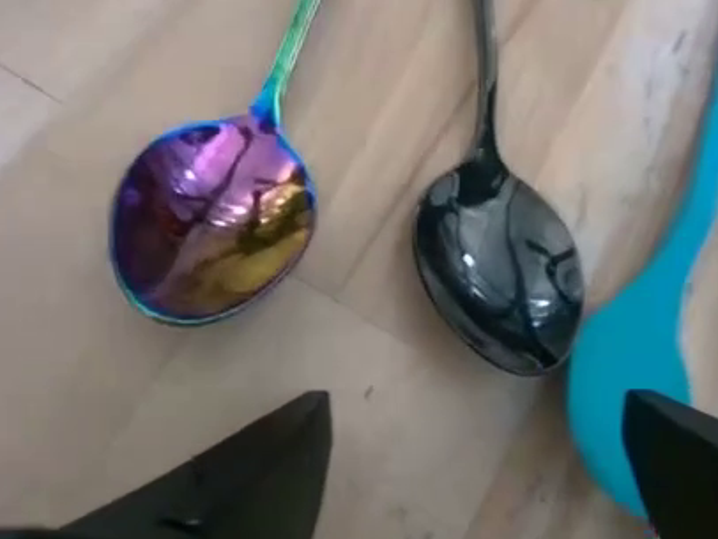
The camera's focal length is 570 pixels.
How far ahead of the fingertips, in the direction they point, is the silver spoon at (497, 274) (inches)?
0.4 inches
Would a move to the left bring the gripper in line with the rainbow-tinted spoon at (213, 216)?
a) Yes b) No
a) Yes
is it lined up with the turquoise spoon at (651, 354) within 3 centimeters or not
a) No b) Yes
a) No
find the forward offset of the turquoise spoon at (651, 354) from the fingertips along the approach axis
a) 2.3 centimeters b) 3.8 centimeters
a) 2.3 centimeters
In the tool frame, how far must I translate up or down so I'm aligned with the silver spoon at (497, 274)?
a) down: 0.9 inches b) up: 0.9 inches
b) up: 0.9 inches
